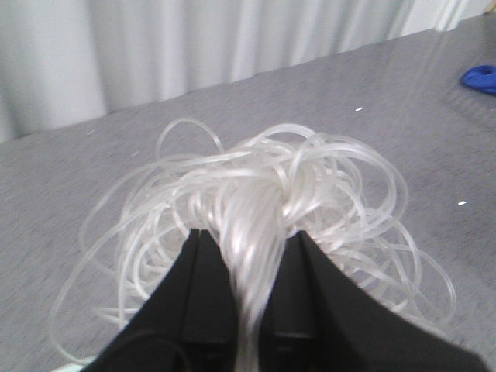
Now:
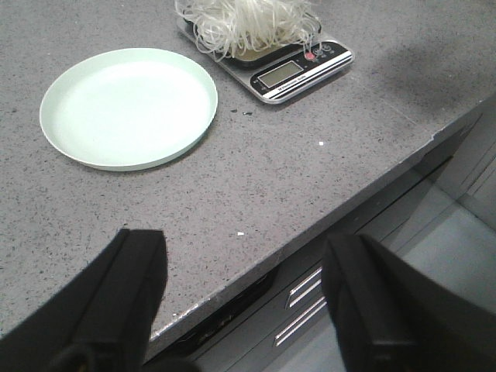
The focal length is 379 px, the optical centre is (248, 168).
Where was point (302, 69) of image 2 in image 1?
out of view
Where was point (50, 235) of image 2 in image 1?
out of view
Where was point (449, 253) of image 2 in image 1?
out of view
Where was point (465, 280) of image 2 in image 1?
out of view
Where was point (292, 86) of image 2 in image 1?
out of view
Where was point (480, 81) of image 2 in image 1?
out of view
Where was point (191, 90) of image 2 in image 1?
out of view
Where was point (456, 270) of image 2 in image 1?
out of view
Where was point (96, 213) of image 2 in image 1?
out of view
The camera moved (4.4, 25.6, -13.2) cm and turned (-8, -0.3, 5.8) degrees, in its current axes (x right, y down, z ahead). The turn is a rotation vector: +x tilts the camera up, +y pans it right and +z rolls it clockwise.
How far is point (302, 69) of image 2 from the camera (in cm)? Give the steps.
Same point in image 1: out of view, so can't triangulate
Estimated depth ≈ 44.9 cm
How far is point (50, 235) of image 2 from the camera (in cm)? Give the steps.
Same point in image 1: out of view, so can't triangulate
Estimated depth ≈ 32.8 cm
